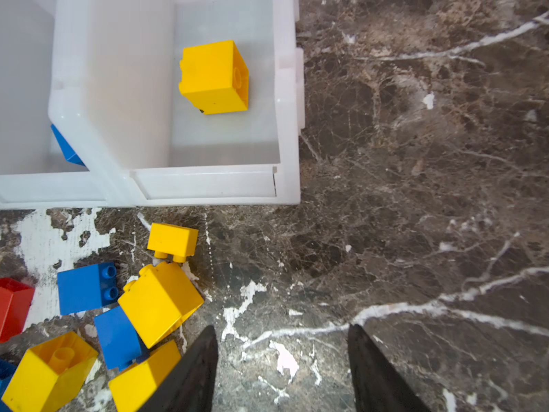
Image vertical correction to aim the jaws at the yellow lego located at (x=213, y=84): Up
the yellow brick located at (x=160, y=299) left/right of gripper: Left
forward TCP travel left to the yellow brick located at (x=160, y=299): 5.1 cm
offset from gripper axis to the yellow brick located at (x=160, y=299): Left 7.9 cm, down 3.4 cm
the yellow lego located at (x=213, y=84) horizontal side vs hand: Left
